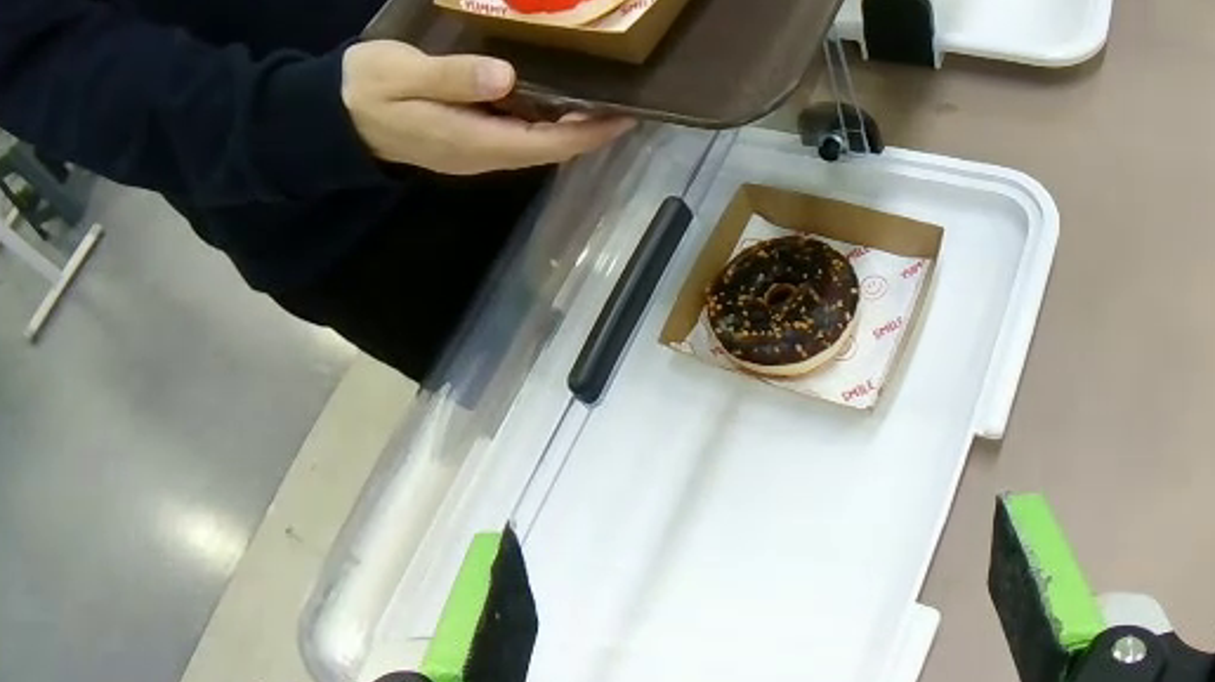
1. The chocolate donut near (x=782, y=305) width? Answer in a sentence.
I'd say 93 mm.
